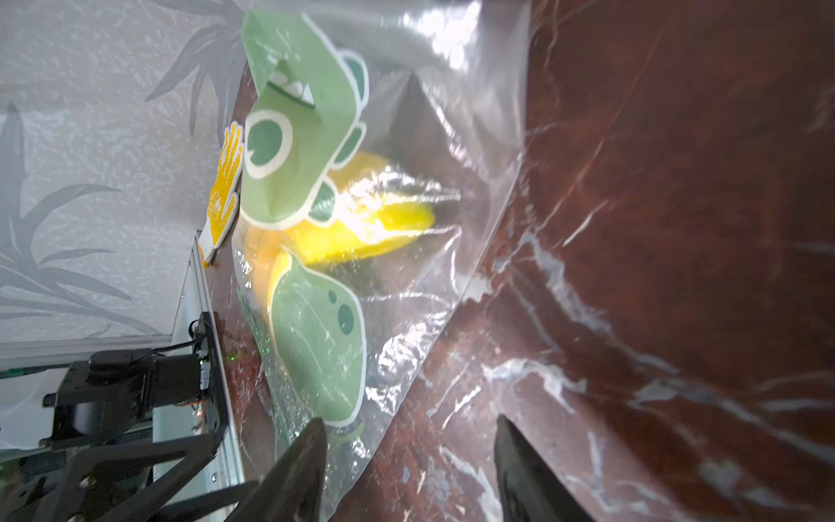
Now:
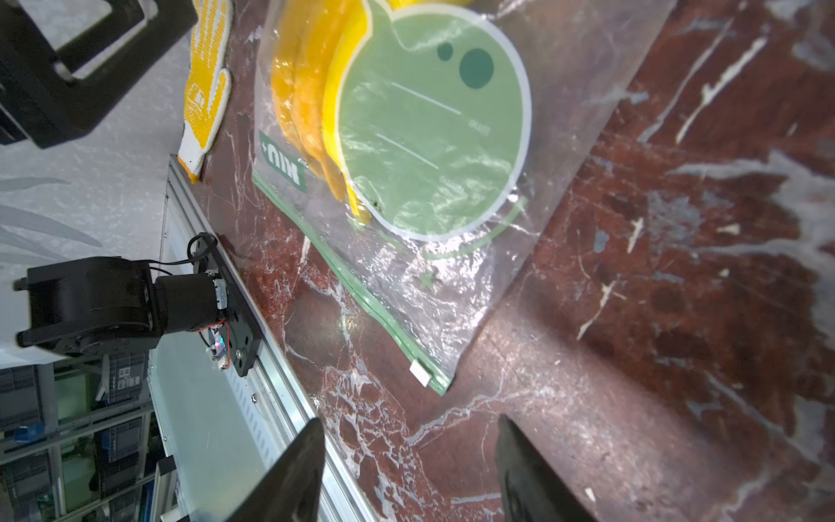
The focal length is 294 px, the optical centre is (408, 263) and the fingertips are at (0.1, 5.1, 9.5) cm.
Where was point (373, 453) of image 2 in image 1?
out of view
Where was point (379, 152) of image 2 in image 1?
[293, 342]
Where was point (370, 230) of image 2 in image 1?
[290, 389]
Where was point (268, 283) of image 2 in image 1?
[238, 380]
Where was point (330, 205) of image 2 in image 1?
[271, 357]
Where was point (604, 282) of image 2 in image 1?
[405, 508]
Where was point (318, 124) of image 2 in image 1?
[264, 299]
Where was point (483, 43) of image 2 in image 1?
[350, 304]
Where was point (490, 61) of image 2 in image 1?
[352, 319]
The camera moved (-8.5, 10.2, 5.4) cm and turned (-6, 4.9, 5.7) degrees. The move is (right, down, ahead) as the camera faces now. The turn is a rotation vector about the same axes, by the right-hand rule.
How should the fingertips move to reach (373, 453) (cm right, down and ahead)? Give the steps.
Same point in image 1: out of view, so can't triangulate
Depth by eye ≈ 21.6 cm
Right of the camera ≈ -2.5 cm
Down from the camera ≈ 13.1 cm
From the fingertips = (right, down, depth) - fingertips = (-2.5, 13.1, 21.6) - (0.1, 5.1, 9.5) = (-2.6, 8.0, 12.1) cm
Between the fingers? no
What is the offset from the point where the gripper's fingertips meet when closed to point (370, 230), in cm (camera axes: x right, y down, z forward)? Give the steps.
Same point in image 1: (290, 389)
Lens distortion: small, but non-square pixels can throw off triangulation
Depth by eye ≈ 19.4 cm
Right of the camera ≈ -2.5 cm
Down from the camera ≈ -2.0 cm
From the fingertips = (right, down, depth) - fingertips = (-2.5, -2.0, 19.4) - (0.1, 5.1, 9.5) = (-2.6, -7.1, 9.9) cm
Between the fingers? no
